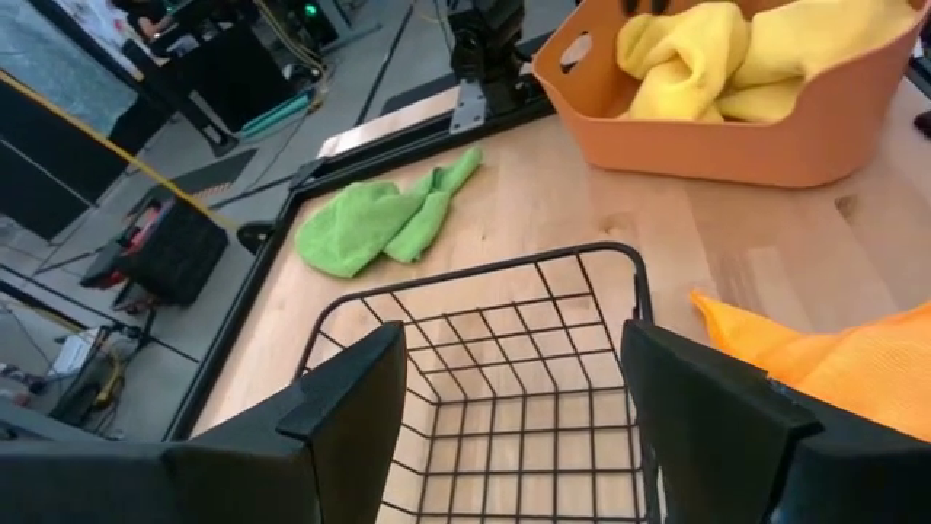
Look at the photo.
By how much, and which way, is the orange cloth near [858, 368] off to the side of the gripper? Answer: 0.176 m to the right
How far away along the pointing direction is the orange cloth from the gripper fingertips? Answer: roughly 0.098 m
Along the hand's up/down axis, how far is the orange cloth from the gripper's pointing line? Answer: 0.067 m down
